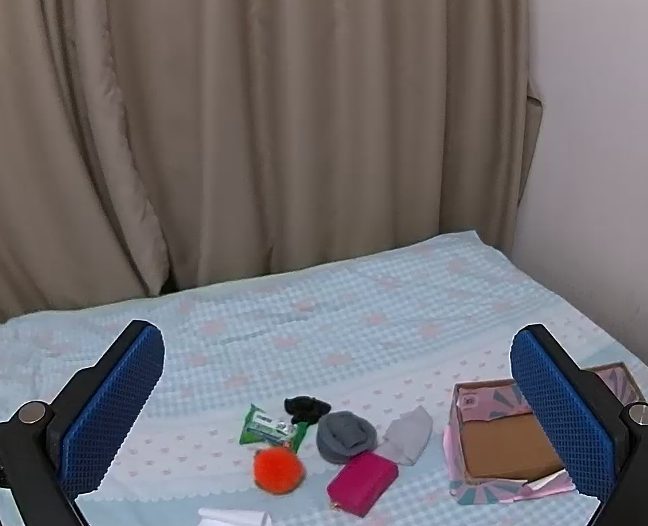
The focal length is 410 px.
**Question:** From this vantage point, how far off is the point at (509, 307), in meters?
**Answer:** About 0.883 meters from the camera.

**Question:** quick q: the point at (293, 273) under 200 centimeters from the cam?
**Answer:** yes

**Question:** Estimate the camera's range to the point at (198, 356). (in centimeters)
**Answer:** Estimated at 83.7 centimeters.

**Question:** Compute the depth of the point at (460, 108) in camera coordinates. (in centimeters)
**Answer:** It's 103.0 centimeters away.

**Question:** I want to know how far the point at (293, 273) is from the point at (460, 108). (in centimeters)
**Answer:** About 63.5 centimeters, straight-line.

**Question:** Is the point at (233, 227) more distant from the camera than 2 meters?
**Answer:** no

